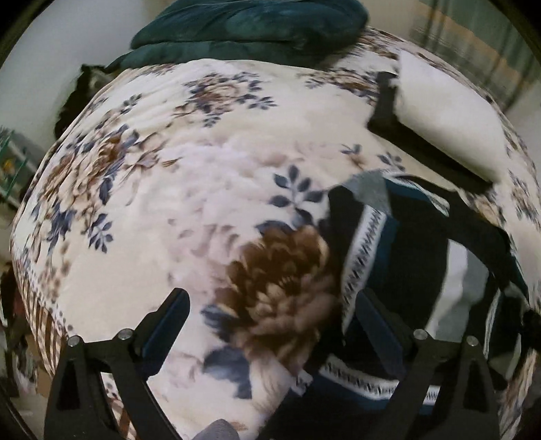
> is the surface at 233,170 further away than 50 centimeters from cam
No
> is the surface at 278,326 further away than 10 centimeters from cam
Yes
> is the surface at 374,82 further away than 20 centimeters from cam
Yes
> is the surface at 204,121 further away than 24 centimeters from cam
Yes
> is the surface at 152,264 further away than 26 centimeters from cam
No
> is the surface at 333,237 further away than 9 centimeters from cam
Yes
